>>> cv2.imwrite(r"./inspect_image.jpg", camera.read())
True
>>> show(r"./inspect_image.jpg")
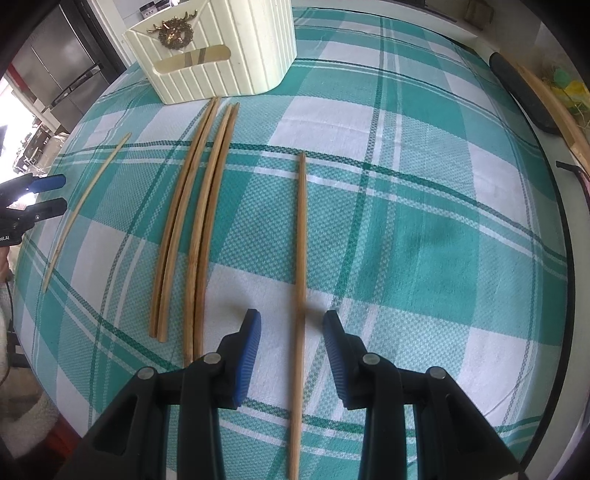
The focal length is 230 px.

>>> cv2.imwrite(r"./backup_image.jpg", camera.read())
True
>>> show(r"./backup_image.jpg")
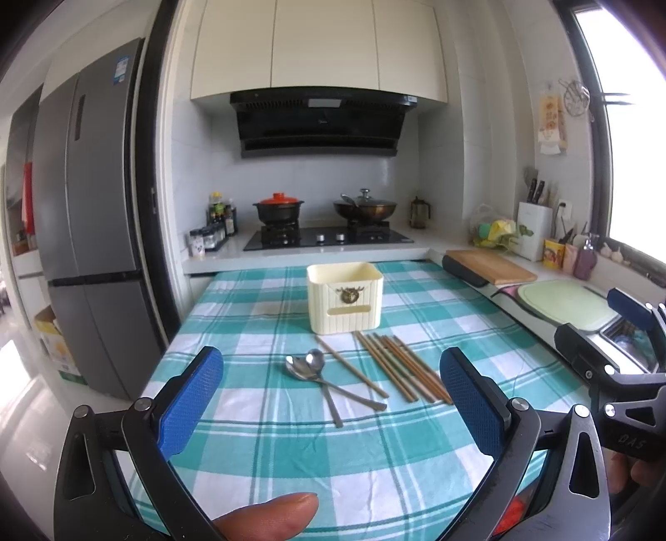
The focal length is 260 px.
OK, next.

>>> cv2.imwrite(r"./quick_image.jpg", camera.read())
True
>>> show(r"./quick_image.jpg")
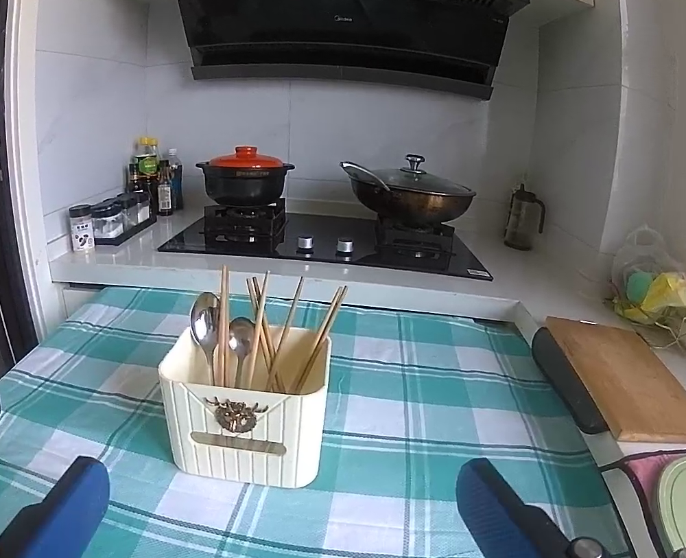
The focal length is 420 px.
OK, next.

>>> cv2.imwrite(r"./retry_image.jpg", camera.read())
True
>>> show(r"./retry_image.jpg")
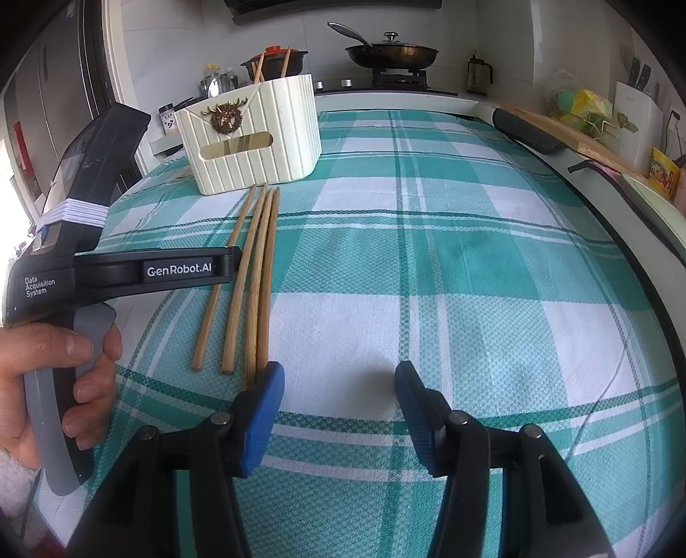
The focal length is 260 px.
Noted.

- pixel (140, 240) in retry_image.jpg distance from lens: 0.253m
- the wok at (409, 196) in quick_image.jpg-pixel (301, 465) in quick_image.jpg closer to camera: Pixel (301, 465) in quick_image.jpg
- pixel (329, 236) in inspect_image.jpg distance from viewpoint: 0.139m
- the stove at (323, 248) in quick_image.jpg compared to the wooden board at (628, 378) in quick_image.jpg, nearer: The wooden board
